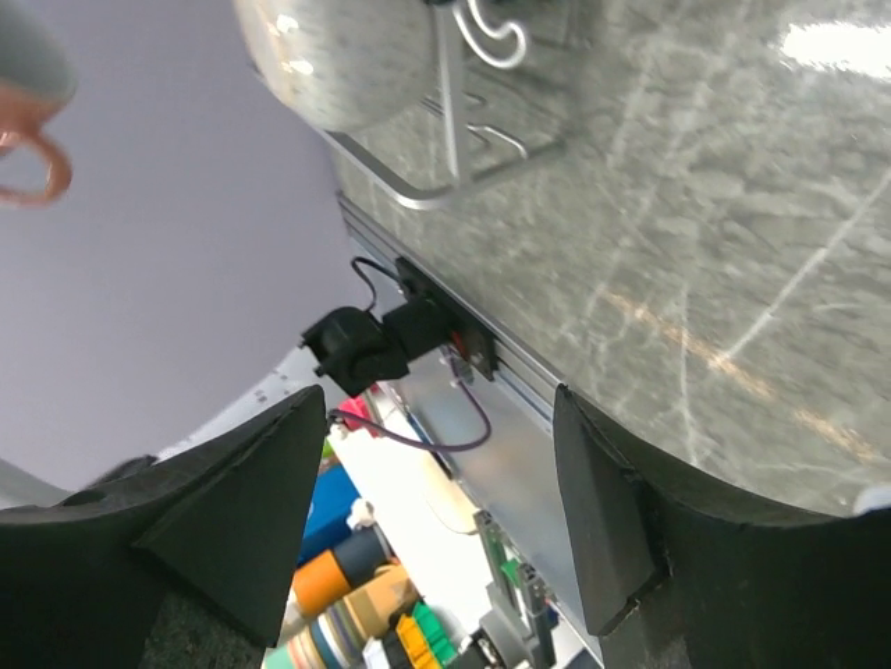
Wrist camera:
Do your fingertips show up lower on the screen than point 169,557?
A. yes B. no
B
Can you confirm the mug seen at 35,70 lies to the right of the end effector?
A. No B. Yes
A
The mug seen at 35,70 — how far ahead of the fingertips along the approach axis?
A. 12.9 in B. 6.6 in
B
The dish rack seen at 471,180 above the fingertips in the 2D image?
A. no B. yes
B
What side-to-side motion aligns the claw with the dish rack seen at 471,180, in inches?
Right 0.5 in
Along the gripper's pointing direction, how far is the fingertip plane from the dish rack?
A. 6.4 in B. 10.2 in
A
